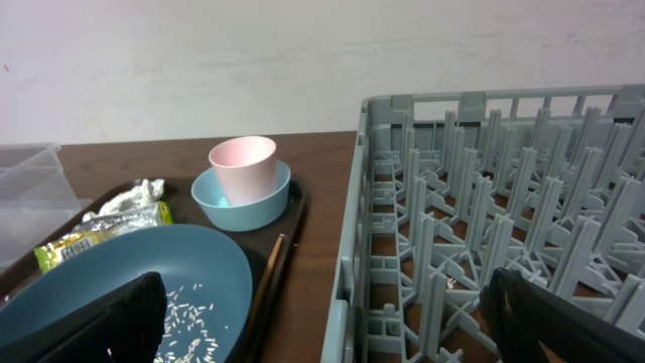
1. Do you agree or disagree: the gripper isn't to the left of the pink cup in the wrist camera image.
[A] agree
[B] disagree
[A] agree
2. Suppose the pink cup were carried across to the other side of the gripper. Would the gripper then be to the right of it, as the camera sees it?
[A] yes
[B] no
[B] no
